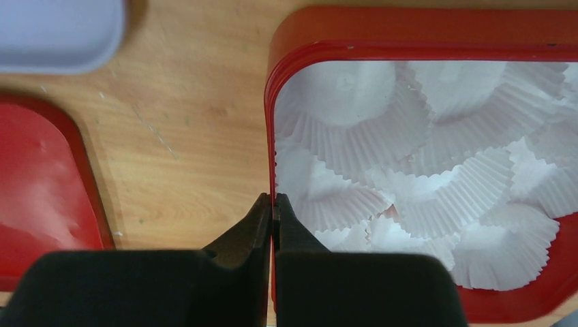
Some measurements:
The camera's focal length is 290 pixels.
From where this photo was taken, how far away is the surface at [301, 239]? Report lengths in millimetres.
86
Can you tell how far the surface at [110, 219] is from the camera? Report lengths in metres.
0.219
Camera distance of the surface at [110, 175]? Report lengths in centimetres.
19.4
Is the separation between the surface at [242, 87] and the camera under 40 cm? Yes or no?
Yes.
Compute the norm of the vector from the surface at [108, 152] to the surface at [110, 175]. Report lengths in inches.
0.8
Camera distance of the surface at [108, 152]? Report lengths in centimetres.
18.3
